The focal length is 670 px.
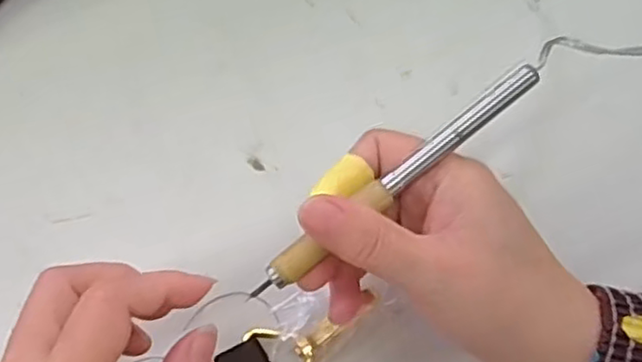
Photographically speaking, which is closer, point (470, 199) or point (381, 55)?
point (470, 199)

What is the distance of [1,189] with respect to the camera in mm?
348

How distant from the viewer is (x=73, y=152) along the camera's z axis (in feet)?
1.18

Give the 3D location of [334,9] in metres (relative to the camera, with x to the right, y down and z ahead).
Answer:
(0.008, -0.101, 0.395)

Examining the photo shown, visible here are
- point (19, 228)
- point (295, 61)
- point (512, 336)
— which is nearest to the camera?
point (512, 336)

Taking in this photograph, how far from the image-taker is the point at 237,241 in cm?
33.2

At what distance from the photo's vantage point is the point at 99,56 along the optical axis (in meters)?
0.39

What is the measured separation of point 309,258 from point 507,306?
0.238 feet

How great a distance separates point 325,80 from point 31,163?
16.4cm

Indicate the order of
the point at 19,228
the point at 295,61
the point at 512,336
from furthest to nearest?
the point at 295,61 > the point at 19,228 > the point at 512,336

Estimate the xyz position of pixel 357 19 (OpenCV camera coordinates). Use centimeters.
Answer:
(2.2, -9.5, 39.1)

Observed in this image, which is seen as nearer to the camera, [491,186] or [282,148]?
[491,186]

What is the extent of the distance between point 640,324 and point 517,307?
4.4 centimetres

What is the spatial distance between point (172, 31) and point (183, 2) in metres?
0.02

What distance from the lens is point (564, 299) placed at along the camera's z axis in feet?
0.76

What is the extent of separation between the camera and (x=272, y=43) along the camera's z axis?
1.267 feet

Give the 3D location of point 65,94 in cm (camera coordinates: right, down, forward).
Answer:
(-14.4, -4.8, 37.5)

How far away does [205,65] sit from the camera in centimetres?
38.1

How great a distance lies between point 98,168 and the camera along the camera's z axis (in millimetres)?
354

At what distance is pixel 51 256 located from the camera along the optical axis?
0.33 meters

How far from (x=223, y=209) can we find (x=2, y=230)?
0.11 meters

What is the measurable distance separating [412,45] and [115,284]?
227 millimetres

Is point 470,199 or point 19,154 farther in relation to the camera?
point 19,154
